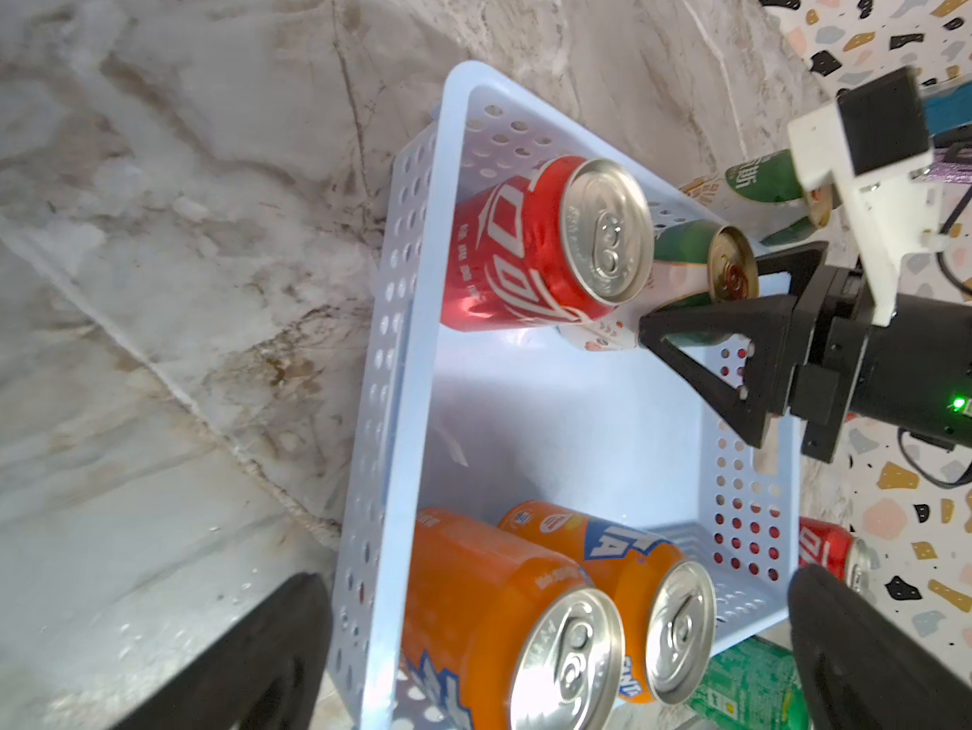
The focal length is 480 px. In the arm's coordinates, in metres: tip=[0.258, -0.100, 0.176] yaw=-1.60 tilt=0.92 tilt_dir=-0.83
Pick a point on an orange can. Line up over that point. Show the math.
Orange can: pixel (662, 592)
Spot straight below the gripper: (381, 511)
Offset right in the image ≈ 0.106 m
Offset up in the image ≈ -0.042 m
Image right, in the arm's axes = (cos(yaw), sin(yaw)) = (cos(-1.60), sin(-1.60)) = (-0.029, -1.000)
Image up, in the arm's axes = (-sin(yaw), cos(yaw)) = (1.000, -0.029)
Move = offset right × image right + offset up × image up = 0.106 × (-0.029, -1.000) + (-0.042) × (1.000, -0.029) = (-0.045, -0.105) m
New position = tip + move = (0.258, -0.100) + (-0.045, -0.105) = (0.213, -0.205) m
Length of the move = √((-0.045)² + (-0.105)²) = 0.114 m
Lined up already (within 0.02 m)? 0.114 ≥ 0.02, so no
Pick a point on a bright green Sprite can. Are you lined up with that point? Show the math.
Bright green Sprite can: pixel (747, 696)
Spot straight below the gripper: (381, 511)
Offset right in the image ≈ 0.265 m
Offset up in the image ≈ -0.159 m
Image right, in the arm's axes = (cos(yaw), sin(yaw)) = (cos(-1.60), sin(-1.60)) = (-0.029, -1.000)
Image up, in the arm's axes = (-sin(yaw), cos(yaw)) = (1.000, -0.029)
Move = offset right × image right + offset up × image up = 0.265 × (-0.029, -1.000) + (-0.159) × (1.000, -0.029) = (-0.167, -0.260) m
New position = tip + move = (0.258, -0.100) + (-0.167, -0.260) = (0.091, -0.360) m
Length of the move = √((-0.167)² + (-0.260)²) = 0.309 m
Lined up (within 0.02 m)? 0.309 ≥ 0.02, so no
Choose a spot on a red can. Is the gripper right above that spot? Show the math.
Red can: pixel (554, 241)
Spot straight below the gripper: (381, 511)
Offset right in the image ≈ 0.045 m
Offset up in the image ≈ 0.086 m
Image right, in the arm's axes = (cos(yaw), sin(yaw)) = (cos(-1.60), sin(-1.60)) = (-0.029, -1.000)
Image up, in the arm's axes = (-sin(yaw), cos(yaw)) = (1.000, -0.029)
Move = offset right × image right + offset up × image up = 0.045 × (-0.029, -1.000) + 0.086 × (1.000, -0.029) = (0.085, -0.047) m
New position = tip + move = (0.258, -0.100) + (0.085, -0.047) = (0.343, -0.147) m
Length of the move = √(0.085² + (-0.047)²) = 0.097 m
Lined up (within 0.02 m)? 0.097 ≥ 0.02, so no
